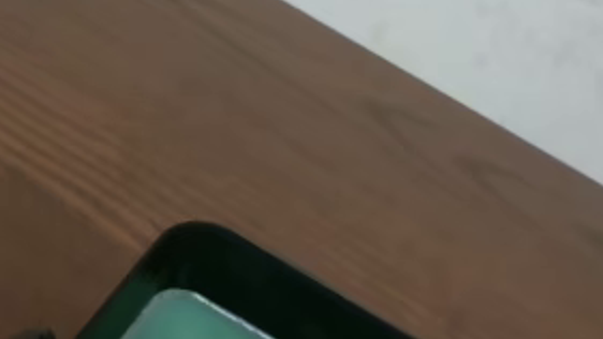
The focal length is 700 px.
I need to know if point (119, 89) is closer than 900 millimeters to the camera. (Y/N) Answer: Y.
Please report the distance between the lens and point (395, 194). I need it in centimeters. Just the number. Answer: 45.5
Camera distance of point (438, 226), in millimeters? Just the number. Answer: 448
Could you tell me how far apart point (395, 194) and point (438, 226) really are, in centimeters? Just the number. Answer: 3.4
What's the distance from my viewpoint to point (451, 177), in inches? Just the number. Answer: 19.8
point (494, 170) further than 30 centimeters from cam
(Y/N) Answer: Y.
